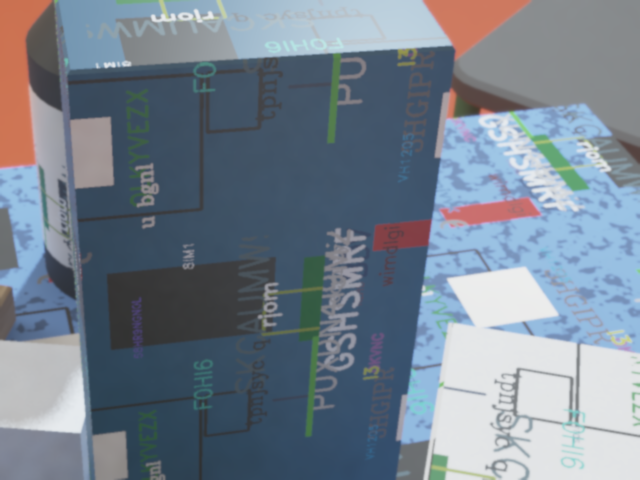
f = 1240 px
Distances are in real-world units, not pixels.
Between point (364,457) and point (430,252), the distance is 17.7 cm.
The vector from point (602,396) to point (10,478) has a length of 24.3 cm.
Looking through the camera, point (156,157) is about 27.6 cm away.
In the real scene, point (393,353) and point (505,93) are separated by 91.8 cm, point to point.
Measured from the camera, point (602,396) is 19.8 cm away.
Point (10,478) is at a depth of 38.9 cm.
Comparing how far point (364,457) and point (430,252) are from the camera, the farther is point (430,252).
